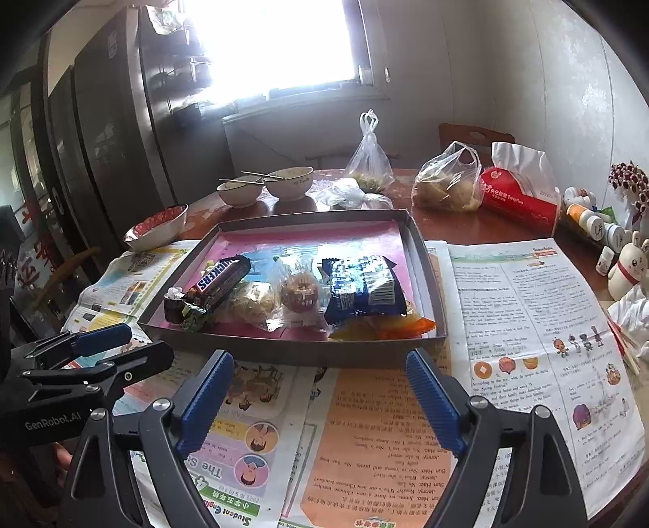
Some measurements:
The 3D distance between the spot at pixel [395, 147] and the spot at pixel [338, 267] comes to 123.4 centimetres.
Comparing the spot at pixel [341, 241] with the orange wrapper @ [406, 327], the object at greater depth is the spot at pixel [341, 241].
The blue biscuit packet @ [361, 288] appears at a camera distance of 18.6 centimetres.
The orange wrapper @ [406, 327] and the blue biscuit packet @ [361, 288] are 4.8 centimetres apart.
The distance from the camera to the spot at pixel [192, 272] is 32.1 centimetres.
